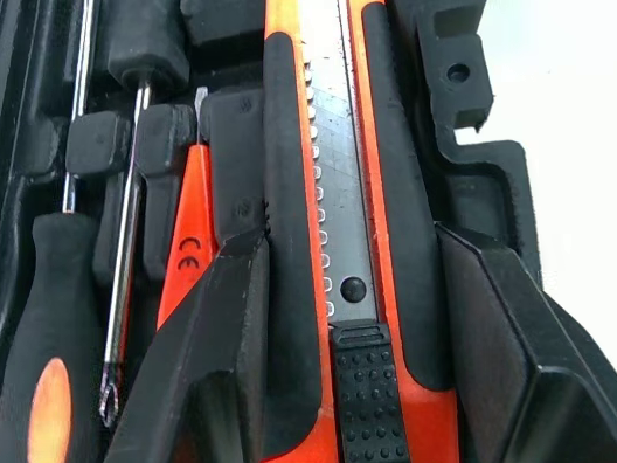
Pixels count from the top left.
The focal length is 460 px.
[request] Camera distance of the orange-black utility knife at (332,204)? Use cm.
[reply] roughly 9.6cm
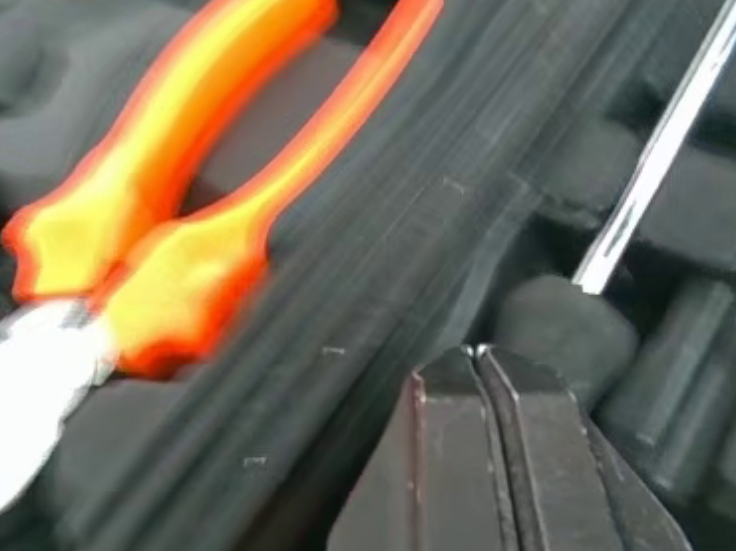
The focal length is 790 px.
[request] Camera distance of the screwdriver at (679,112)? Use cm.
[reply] roughly 12.7cm
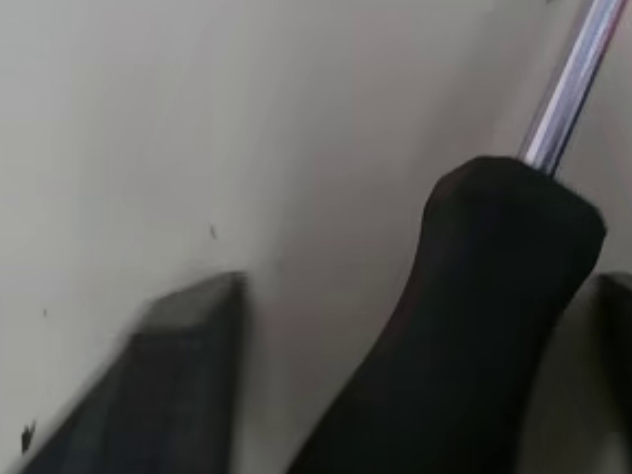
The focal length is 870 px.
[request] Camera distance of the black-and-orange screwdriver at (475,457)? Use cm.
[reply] roughly 8.1cm
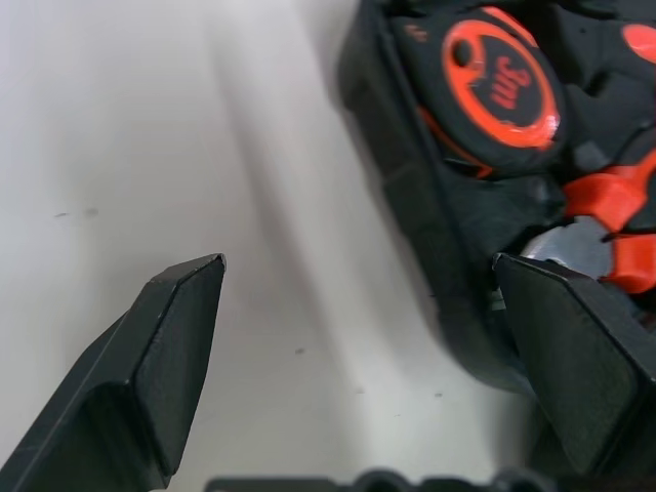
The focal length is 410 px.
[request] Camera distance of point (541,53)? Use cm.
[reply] roughly 13.4cm
